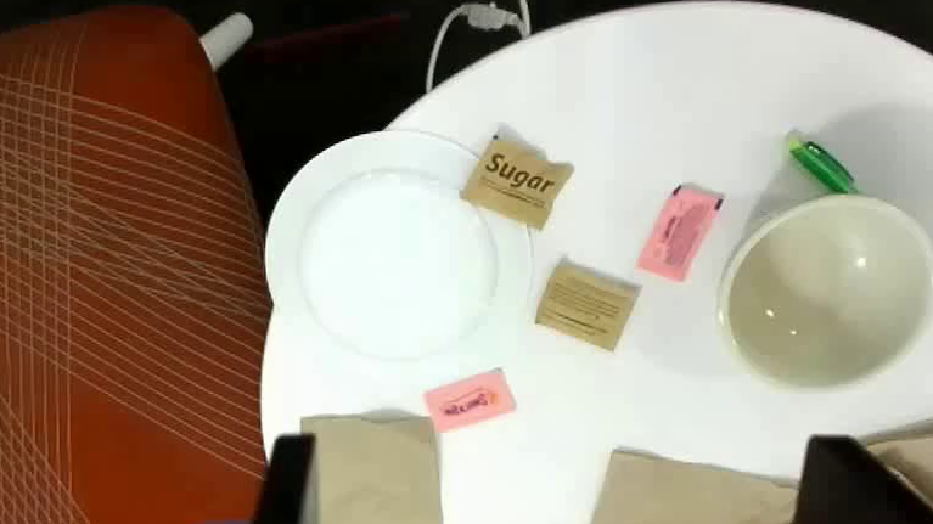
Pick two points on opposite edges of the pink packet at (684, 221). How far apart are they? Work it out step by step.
True size: about 6.4 cm
Endpoints: (658, 275), (700, 188)
Size in pixels = sqrt((700 - 658)^2 + (275 - 188)^2) = 97 px
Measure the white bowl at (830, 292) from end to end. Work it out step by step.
True size: about 12.1 cm
Endpoints: (789, 209), (871, 373)
Size in pixels = sqrt((871 - 789)^2 + (373 - 209)^2) = 183 px
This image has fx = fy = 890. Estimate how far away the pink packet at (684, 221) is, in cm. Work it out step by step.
Depth = focal length * true size / size in pixels = 890 * 6.4 / 97 = 58.7 cm
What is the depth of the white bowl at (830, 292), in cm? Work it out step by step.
Depth = focal length * true size / size in pixels = 890 * 12.1 / 183 = 58.8 cm
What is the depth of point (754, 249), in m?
0.606
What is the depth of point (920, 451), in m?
0.655
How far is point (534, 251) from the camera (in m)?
0.614
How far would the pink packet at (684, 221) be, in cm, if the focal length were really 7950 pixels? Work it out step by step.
Depth = focal length * true size / size in pixels = 7950 * 6.4 / 97 = 524.5 cm
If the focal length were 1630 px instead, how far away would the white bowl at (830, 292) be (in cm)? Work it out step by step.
Depth = focal length * true size / size in pixels = 1630 * 12.1 / 183 = 107.8 cm
